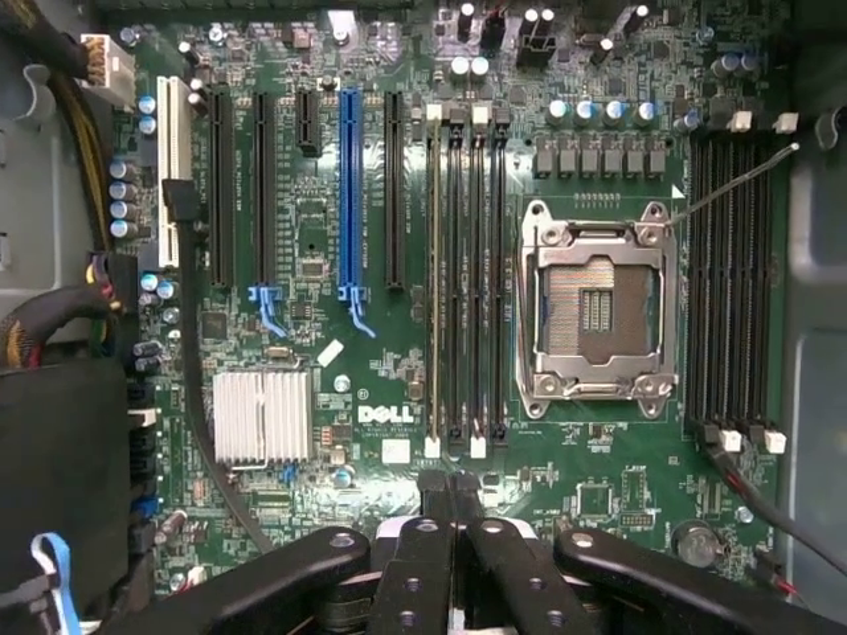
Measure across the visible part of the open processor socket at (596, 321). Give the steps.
Physical span ≈ 8.3 cm
Edges: (596, 221), (596, 398)
Apparent span = 398 - 221 = 177 px
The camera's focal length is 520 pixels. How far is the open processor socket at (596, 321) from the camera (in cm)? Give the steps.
Depth = focal length * physical span / apparent span = 520 * 8.3 / 177 = 24.4 cm
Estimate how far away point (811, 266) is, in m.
0.236
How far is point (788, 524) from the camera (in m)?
0.200
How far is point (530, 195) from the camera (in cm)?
24.7
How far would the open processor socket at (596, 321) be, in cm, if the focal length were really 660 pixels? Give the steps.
Depth = focal length * physical span / apparent span = 660 * 8.3 / 177 = 30.9 cm
